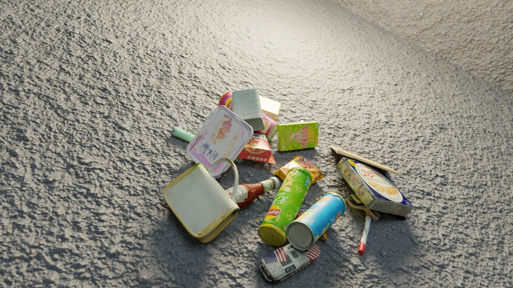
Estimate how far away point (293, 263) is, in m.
0.818
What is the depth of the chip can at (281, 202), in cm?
93.1
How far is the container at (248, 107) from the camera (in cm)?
113.5
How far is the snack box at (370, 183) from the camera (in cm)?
109.0
